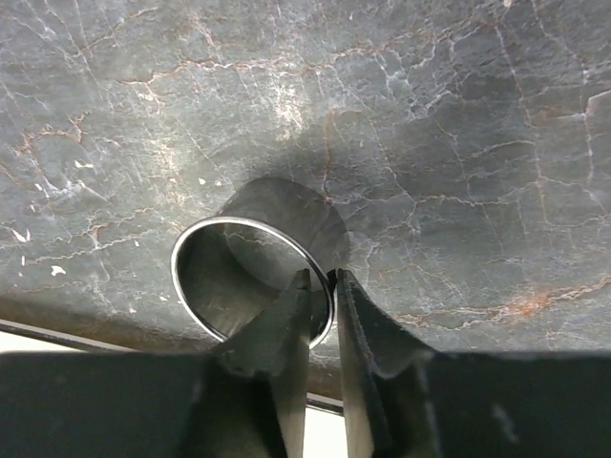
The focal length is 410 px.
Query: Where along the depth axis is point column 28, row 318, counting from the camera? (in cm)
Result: 26.5 centimeters.
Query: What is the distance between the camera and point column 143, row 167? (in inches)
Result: Roughly 6.9 inches from the viewpoint.
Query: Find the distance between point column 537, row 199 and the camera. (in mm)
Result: Its depth is about 131 millimeters.
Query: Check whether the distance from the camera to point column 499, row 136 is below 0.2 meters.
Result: Yep
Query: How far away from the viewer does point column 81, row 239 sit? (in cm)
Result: Close to 21.1 centimeters.
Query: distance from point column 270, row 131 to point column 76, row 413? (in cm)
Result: roughly 12.7 centimeters
